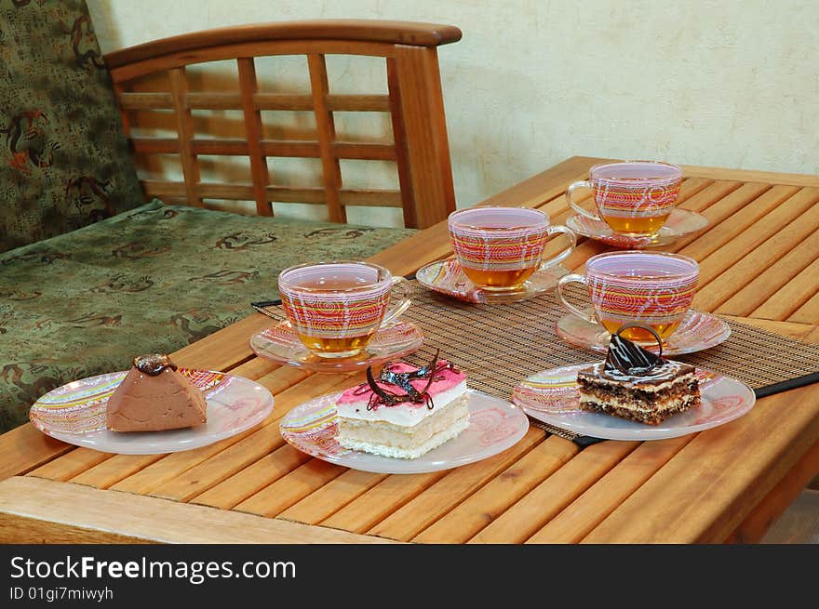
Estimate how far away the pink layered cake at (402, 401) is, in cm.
143.7
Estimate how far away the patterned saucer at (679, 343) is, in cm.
162.3
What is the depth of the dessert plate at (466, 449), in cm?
145.7
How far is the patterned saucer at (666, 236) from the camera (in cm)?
193.8
